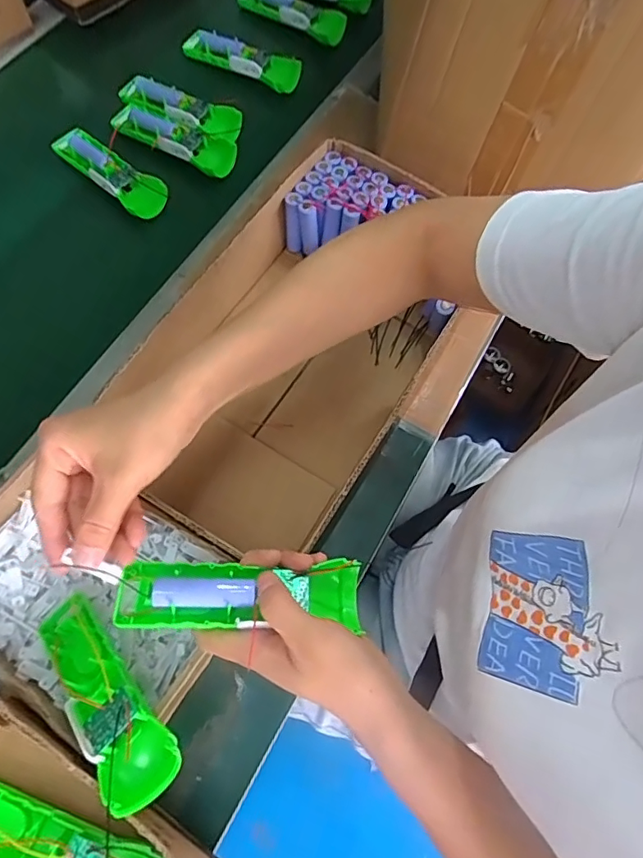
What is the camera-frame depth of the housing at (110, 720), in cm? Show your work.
Opposite edges: (66, 599), (151, 803)
Real size parallel to the image plane ≈ 16.0 cm
Size in pixels = √((151 − 66)² + (803 − 599)²) = 221 px
Focal length ≈ 520 px
Depth = focal length × real size / size in pixels = 520 × 16.0 / 221 = 37.6 cm
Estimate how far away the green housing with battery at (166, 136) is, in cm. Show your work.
Opposite edges: (113, 117), (234, 166)
Real size parallel to the image plane ≈ 15.8 cm
Size in pixels = √((234 − 113)² + (166 − 117)²) = 131 px
Depth = focal length × real size / size in pixels = 520 × 15.8 / 131 = 62.7 cm
